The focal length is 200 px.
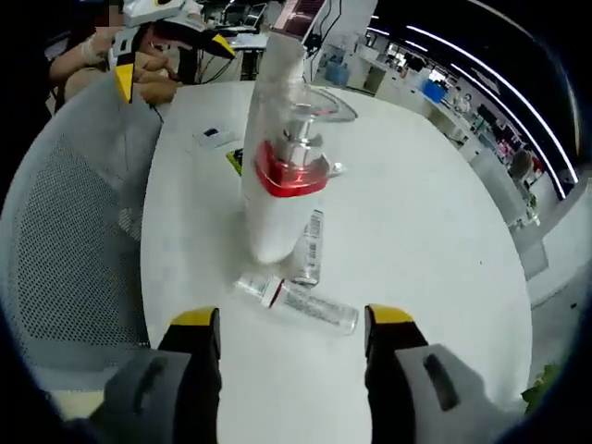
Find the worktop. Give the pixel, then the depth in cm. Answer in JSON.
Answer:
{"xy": [416, 214], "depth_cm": 30.0}

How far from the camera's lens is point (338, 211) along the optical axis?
0.259 m

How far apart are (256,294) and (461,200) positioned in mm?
563

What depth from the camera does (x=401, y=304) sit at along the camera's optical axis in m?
0.204

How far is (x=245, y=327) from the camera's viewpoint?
15.9 cm

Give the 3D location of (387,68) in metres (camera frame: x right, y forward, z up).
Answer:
(1.436, 2.058, 2.363)

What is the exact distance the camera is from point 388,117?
547 mm

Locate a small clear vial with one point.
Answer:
(296,302)

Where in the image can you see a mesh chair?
(65,231)

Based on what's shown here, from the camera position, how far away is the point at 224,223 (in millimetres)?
212

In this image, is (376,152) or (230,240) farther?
(376,152)

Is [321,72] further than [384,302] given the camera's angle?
Yes

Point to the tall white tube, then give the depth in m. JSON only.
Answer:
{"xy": [270, 79], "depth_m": 0.094}

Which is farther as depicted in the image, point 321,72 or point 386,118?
point 321,72

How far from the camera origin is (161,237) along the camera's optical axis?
183mm

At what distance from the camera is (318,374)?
0.147m

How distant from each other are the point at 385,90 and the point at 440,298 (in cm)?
302.3

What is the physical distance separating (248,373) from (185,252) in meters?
0.137

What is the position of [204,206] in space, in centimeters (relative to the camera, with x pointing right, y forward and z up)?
(-10.7, 21.7, 1.8)

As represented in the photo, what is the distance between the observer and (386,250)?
24.3 centimetres

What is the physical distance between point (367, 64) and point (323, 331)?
3.899 m

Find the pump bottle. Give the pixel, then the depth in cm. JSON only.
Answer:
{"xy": [277, 190], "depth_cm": 9.8}
